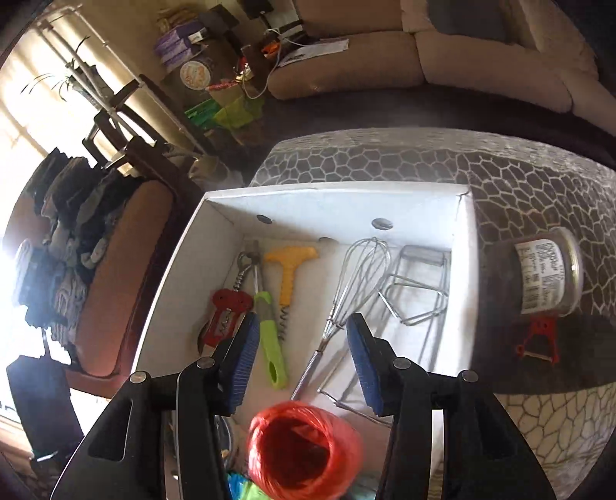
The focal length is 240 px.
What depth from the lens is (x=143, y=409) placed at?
0.04 m

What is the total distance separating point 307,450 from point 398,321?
157 mm

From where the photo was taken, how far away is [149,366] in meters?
0.24

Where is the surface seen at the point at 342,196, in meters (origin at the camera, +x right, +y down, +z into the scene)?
(0.036, -0.052, 0.205)

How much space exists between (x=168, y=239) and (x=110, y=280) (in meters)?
0.26

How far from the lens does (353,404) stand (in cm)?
20.9

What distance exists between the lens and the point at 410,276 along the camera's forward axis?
236 mm

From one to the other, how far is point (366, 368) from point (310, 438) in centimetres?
12.7

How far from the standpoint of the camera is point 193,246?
0.989 feet

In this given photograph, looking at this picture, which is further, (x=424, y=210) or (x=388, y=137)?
(x=388, y=137)

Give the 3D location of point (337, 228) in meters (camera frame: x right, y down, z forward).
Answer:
(0.038, -0.029, 0.256)

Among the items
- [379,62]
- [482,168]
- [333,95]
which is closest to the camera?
[482,168]

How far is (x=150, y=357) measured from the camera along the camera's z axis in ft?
0.80

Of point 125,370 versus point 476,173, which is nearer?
point 476,173

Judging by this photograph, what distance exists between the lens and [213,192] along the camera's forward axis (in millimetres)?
302

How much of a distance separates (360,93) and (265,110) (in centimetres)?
47.5

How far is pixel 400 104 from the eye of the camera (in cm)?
66.9

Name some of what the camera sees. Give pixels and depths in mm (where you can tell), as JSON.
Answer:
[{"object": "white box", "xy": [173, 292], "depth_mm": 279}, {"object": "small red peeler", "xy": [537, 342]}, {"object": "patterned tablecloth", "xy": [385, 154], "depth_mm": 344}]
